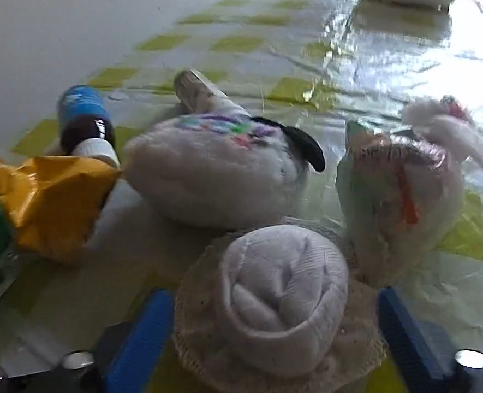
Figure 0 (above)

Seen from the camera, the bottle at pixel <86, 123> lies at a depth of 0.208 meters.
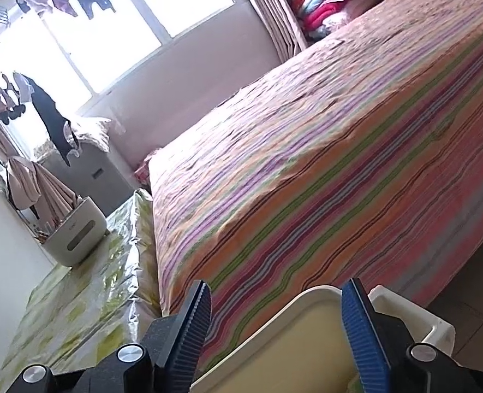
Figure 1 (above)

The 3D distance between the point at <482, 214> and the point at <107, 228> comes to 0.986 meters.
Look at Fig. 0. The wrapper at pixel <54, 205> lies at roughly 0.151 meters from the camera.
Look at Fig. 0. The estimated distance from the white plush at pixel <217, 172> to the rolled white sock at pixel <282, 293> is 0.061 meters.
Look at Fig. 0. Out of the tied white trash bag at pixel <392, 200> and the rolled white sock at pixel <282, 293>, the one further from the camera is the tied white trash bag.
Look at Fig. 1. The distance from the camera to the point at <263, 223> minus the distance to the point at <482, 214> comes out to -0.089 meters.
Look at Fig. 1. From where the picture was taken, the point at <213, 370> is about 0.227 meters away.
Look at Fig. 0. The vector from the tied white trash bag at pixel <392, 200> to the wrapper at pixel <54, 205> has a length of 0.160 meters.
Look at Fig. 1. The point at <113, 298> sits 0.505 meters from the camera.
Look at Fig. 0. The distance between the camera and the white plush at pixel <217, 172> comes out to 0.144 meters.
